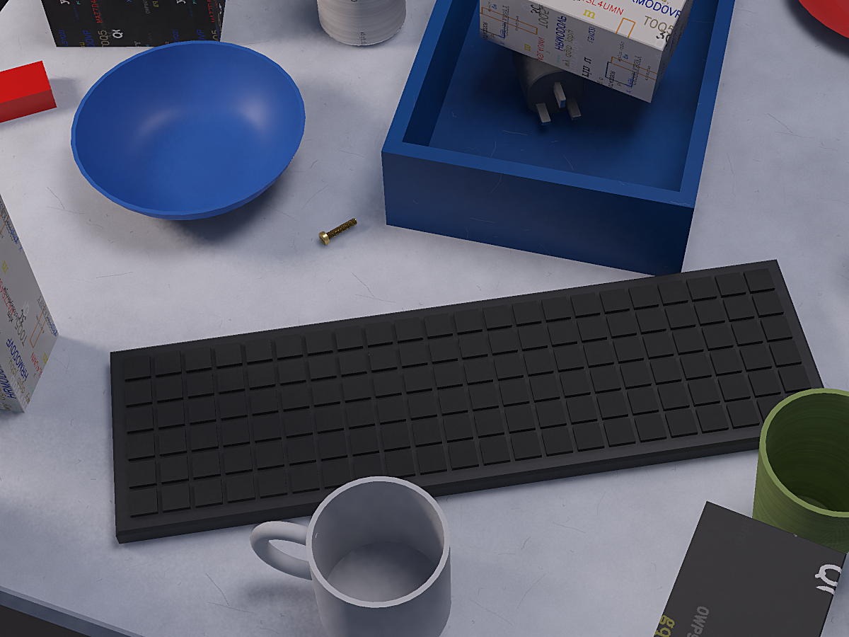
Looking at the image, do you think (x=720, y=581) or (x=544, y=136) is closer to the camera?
(x=720, y=581)

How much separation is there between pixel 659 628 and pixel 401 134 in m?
0.399

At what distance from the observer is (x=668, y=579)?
2.678ft

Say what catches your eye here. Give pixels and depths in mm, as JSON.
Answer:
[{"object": "mug", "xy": [371, 559], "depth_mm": 823}, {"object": "bolt", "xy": [336, 231], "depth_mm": 959}]

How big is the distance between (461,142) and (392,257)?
0.359ft

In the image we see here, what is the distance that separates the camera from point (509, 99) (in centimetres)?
102.9

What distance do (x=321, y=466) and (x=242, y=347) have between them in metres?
0.102

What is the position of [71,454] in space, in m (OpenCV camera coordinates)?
(-0.217, 0.083, 0.873)

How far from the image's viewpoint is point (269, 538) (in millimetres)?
769

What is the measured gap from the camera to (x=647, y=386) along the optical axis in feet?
2.867

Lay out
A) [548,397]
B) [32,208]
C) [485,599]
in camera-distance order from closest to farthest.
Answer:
[485,599], [548,397], [32,208]

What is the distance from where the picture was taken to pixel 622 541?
2.725 ft

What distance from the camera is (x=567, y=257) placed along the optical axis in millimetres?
948

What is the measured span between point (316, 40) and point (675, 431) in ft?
1.384

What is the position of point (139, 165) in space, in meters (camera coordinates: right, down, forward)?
(-0.200, -0.107, 0.999)

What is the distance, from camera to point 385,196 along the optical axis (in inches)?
37.16

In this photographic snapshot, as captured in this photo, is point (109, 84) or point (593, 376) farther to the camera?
point (109, 84)

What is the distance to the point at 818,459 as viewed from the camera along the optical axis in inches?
31.97
